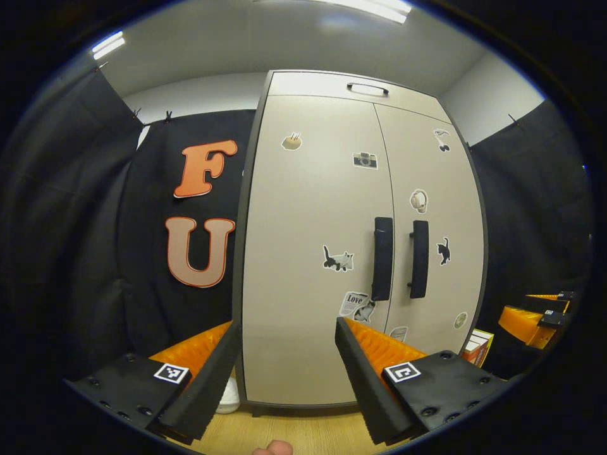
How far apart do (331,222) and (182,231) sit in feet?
2.310

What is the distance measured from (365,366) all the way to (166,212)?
3.162ft

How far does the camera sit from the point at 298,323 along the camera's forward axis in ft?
0.998

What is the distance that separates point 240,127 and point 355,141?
2.638ft

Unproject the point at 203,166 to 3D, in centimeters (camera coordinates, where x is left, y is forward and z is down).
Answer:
(46.7, 83.3, -33.2)

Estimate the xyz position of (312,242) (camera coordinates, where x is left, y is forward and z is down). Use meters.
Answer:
(-0.014, 0.329, 0.027)

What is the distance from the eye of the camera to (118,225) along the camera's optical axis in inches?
24.67

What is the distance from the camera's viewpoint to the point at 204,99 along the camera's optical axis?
3.086 feet

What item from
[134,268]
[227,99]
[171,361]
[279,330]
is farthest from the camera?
[227,99]

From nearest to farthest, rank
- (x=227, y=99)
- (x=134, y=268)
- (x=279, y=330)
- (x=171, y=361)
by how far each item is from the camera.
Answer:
1. (x=171, y=361)
2. (x=279, y=330)
3. (x=134, y=268)
4. (x=227, y=99)

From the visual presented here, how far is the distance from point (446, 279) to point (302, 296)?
303mm

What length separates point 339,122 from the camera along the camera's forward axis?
377mm

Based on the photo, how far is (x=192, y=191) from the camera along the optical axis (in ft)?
2.625

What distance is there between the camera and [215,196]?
2.669 ft

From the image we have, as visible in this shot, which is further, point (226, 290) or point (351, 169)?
point (226, 290)

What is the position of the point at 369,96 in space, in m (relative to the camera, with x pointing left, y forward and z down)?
(-0.187, 0.416, -0.398)

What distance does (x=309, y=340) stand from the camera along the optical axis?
0.300 m

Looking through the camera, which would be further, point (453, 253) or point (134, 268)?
point (134, 268)

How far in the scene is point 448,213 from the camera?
0.360 m

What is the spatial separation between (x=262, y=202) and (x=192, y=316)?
2.503 ft

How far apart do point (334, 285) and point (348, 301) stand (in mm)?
41

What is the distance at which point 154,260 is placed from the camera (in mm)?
732
